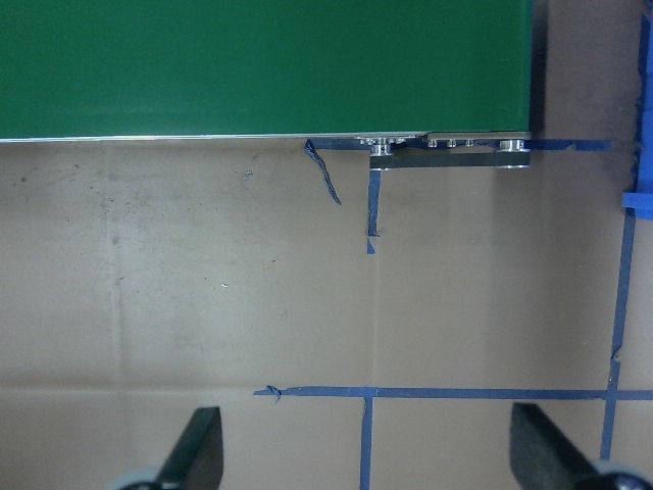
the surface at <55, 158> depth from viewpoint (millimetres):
441
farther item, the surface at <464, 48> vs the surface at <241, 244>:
surface at <241, 244>
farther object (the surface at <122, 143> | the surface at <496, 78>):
surface at <122, 143>
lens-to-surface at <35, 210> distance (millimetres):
448
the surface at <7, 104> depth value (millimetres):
367
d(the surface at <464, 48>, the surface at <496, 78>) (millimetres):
33
